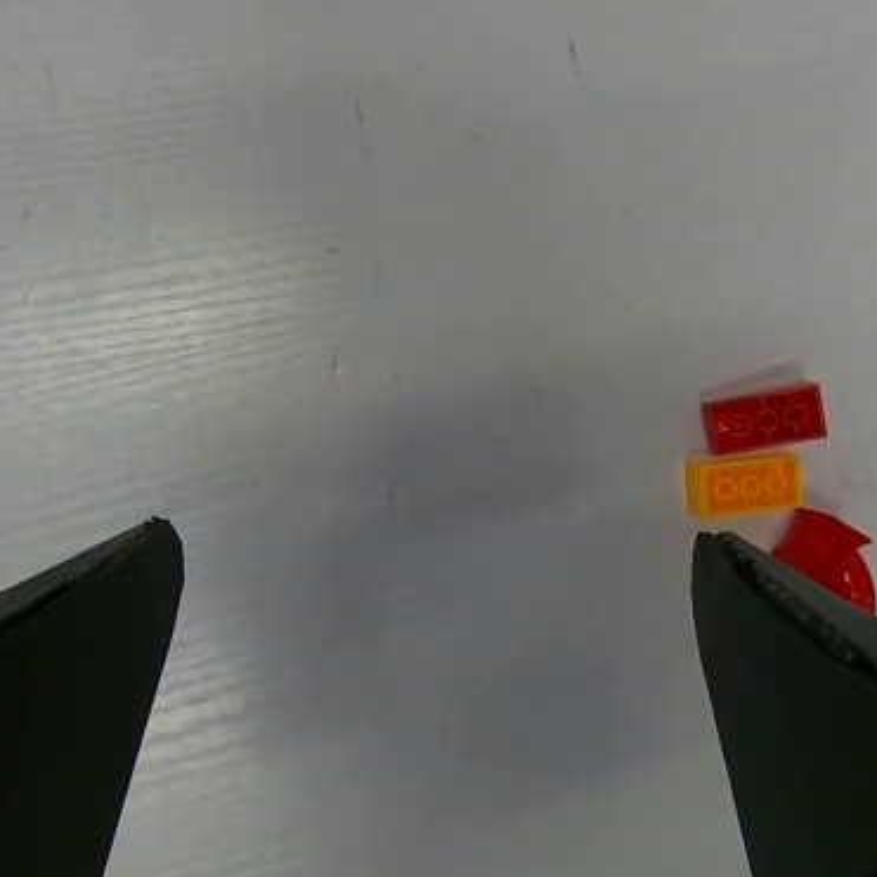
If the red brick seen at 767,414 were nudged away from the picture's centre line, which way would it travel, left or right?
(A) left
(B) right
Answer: B
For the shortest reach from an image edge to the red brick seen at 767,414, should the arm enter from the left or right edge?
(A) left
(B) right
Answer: B
